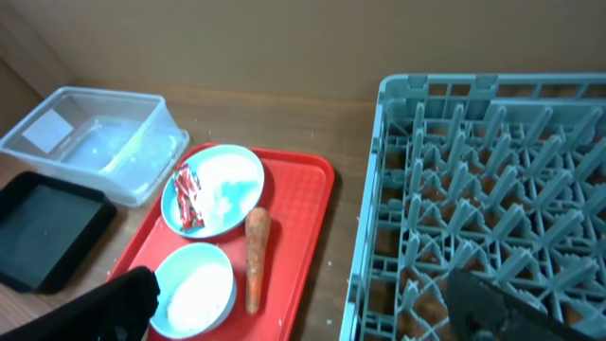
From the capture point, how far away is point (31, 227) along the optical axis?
0.576m

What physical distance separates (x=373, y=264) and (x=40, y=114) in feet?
2.380

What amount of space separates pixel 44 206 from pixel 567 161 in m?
0.908

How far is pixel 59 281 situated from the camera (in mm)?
479

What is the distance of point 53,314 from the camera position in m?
0.063

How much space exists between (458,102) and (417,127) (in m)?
0.076

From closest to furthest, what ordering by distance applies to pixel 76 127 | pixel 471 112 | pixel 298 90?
1. pixel 471 112
2. pixel 298 90
3. pixel 76 127

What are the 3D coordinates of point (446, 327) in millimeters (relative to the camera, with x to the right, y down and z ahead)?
(169, 182, 352)

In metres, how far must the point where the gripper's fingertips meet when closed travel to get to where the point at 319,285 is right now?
0.341

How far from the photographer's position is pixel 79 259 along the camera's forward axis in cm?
50.3

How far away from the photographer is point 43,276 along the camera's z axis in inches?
19.94

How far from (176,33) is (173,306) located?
517 mm

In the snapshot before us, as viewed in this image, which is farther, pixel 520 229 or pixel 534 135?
pixel 534 135

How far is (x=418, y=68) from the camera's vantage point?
50.8 cm

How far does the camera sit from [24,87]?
81.8 centimetres

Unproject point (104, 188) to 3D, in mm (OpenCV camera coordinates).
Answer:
(-339, 32, 530)

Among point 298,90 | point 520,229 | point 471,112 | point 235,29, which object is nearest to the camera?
point 520,229

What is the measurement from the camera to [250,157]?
0.545 m

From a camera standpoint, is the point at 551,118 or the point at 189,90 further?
the point at 189,90

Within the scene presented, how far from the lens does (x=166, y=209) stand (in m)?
0.517

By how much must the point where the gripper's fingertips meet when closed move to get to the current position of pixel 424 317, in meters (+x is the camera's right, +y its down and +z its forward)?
(0.149, 0.141, 0.268)

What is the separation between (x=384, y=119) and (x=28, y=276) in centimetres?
64.6

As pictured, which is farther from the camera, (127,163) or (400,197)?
(127,163)

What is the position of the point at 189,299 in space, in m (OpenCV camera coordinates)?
(-0.154, 0.182, 0.427)

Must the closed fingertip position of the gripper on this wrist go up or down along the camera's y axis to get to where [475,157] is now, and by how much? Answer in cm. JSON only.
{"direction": "up", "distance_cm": 5.3}

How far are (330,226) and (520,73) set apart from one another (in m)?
0.367

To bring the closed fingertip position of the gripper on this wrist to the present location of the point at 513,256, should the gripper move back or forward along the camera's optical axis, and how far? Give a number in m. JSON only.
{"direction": "forward", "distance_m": 0.224}
